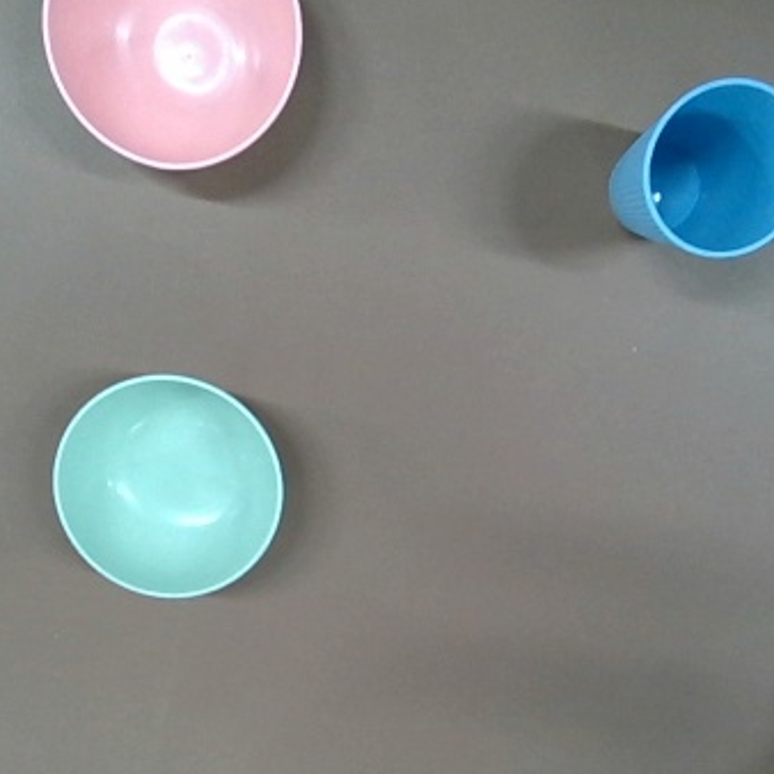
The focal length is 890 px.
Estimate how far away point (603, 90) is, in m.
0.52
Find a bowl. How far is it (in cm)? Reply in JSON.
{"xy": [172, 46], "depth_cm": 50.1}
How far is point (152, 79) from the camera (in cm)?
50.3
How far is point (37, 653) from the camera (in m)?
0.61
